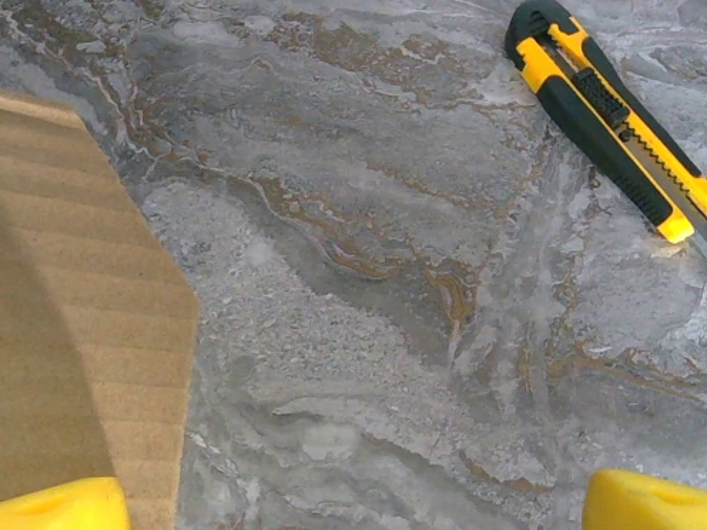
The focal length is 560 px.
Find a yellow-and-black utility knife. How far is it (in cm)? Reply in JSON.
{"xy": [562, 63], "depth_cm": 27.5}
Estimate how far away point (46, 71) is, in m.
0.30
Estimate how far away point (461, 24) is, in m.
0.30
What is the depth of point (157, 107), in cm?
29.1
